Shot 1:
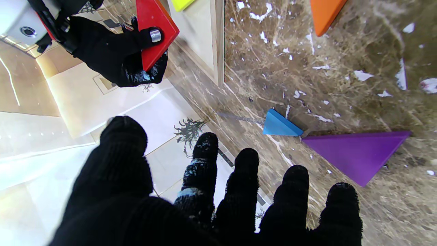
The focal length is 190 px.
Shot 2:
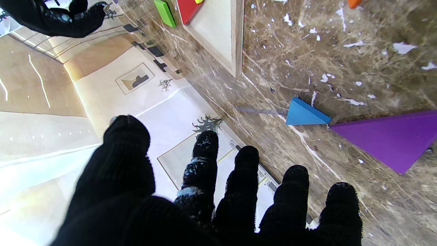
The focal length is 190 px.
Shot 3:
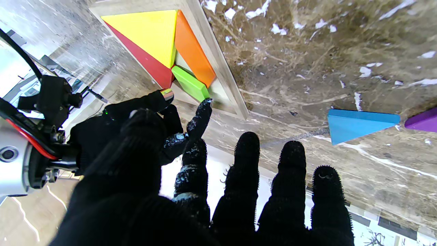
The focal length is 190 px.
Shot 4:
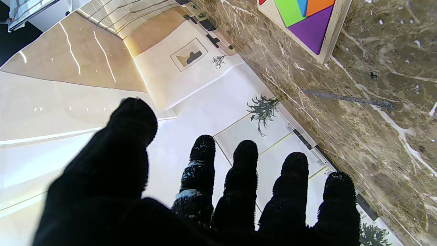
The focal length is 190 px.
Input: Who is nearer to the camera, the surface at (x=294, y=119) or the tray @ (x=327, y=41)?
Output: The tray @ (x=327, y=41), I think.
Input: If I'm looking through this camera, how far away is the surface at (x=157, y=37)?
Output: About 70.0cm.
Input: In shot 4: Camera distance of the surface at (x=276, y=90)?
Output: Approximately 46.6cm.
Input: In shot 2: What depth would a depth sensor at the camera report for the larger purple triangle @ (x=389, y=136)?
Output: Close to 13.9cm.
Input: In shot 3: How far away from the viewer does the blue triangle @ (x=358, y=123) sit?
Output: It's roughly 15.0cm from the lens.
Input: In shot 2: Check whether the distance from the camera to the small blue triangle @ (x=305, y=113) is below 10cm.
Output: No
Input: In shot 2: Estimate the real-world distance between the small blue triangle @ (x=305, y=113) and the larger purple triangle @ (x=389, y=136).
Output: approx 7.8cm
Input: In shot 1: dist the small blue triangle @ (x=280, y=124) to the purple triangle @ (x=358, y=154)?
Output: That's roughly 8.2cm.
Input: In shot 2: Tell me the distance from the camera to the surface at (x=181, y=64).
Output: I'd say 55.6cm.
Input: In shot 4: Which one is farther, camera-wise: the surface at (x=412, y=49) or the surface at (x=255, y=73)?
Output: Farther: the surface at (x=255, y=73)
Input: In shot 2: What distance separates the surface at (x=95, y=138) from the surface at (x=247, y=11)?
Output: My estimate is 53.0cm.
